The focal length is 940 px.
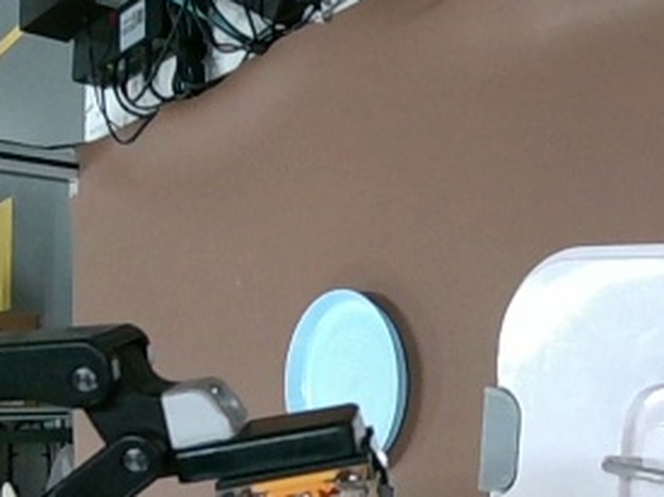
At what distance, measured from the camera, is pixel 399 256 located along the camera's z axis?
0.89 metres

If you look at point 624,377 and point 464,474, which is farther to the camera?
point 464,474

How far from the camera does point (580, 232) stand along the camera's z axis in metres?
0.71

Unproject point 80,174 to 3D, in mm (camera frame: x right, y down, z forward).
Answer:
(-366, -106, 1491)

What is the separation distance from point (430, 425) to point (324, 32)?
1.438 ft

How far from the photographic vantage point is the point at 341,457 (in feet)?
0.69

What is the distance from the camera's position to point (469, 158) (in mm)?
824

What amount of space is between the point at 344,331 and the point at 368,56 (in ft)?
0.90

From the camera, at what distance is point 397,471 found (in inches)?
33.93

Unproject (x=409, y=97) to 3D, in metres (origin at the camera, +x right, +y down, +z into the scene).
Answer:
(0.075, -0.141, 0.900)

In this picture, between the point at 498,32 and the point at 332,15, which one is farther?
the point at 332,15

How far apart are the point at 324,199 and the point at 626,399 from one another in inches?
21.64

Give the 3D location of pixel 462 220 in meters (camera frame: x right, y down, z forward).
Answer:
(0.116, -0.024, 0.824)

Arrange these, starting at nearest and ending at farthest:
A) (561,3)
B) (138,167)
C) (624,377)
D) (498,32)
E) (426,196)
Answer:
(624,377)
(561,3)
(498,32)
(426,196)
(138,167)

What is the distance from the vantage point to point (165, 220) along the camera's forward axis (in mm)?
1267

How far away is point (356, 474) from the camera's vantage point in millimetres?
210

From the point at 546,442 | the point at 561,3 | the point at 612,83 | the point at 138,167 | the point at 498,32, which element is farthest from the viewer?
the point at 138,167

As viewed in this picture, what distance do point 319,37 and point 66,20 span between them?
48.7 cm

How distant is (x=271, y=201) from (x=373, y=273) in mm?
201

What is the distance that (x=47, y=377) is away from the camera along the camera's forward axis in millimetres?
214

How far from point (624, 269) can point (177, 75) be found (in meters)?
0.84

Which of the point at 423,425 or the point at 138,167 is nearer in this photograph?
the point at 423,425

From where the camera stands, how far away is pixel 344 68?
98.7cm
